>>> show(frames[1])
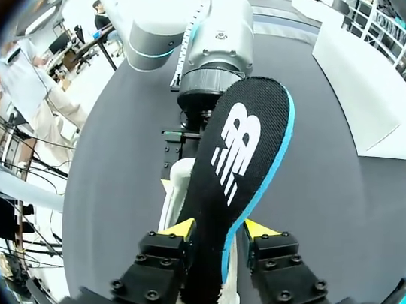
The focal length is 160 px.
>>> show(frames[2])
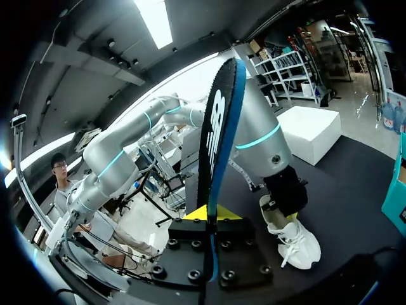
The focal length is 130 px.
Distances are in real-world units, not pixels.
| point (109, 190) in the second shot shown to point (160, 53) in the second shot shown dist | 459.2 cm. |
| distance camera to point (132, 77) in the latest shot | 283.4 cm. |
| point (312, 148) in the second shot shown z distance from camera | 43.6 cm. |
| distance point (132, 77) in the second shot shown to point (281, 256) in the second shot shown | 440.0 cm. |
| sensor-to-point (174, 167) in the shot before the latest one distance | 13.4 cm. |
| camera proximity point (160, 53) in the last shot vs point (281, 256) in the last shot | Point (281, 256) in the last shot. |
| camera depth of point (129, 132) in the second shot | 34.4 cm. |
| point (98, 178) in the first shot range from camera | 27.6 cm. |
